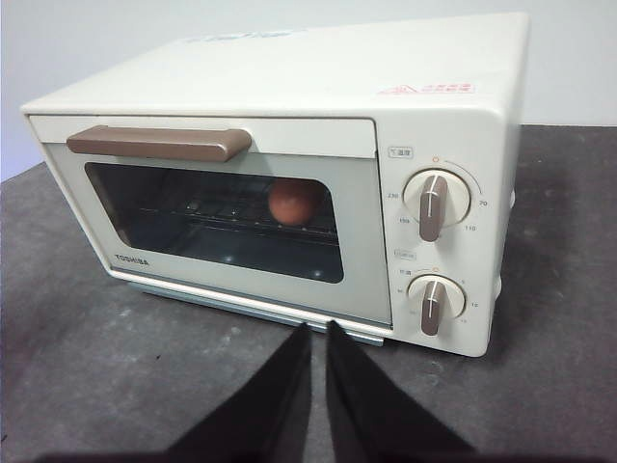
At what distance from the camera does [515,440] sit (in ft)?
0.91

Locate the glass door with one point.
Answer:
[222,217]

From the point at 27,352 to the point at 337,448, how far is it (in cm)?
41.8

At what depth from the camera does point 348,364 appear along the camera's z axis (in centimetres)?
9.3

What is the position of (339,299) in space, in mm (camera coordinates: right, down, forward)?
(18, 53, 330)

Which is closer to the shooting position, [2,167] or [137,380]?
[137,380]

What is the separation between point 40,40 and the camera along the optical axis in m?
0.83

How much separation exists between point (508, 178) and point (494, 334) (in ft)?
0.50

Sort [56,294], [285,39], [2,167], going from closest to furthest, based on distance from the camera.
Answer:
[285,39] → [56,294] → [2,167]

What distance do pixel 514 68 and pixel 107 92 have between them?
0.29m

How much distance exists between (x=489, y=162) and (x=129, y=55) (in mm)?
772

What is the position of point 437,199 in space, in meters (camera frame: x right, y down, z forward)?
(0.062, -0.016, 0.222)

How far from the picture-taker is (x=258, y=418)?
0.245 feet

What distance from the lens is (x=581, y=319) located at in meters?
0.35

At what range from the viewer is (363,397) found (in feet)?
0.26

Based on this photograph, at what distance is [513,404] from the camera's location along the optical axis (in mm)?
297

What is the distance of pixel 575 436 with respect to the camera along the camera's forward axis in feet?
0.90

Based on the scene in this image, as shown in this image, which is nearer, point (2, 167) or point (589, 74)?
point (589, 74)
